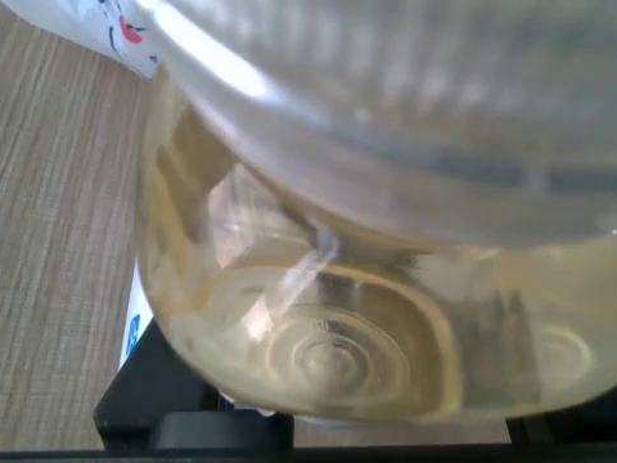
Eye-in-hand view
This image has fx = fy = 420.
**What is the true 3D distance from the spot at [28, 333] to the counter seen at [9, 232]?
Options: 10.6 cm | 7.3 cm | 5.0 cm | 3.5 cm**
5.0 cm

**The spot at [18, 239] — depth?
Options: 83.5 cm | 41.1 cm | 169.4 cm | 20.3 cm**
20.3 cm

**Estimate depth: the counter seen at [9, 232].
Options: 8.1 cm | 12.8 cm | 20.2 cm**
20.2 cm

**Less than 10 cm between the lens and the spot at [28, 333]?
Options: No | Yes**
No

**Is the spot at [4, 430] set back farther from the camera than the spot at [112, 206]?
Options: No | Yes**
No

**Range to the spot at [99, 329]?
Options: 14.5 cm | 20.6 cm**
20.6 cm

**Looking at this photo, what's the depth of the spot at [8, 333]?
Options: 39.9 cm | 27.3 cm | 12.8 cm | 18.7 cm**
18.7 cm

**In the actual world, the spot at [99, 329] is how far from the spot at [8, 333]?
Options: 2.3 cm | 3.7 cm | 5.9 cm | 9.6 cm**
3.7 cm

